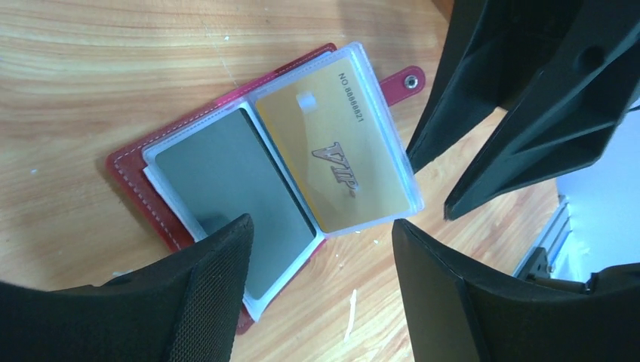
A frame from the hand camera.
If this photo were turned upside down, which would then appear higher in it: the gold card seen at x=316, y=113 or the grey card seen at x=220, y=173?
The grey card
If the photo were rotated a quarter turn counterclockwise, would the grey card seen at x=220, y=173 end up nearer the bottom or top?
Bottom
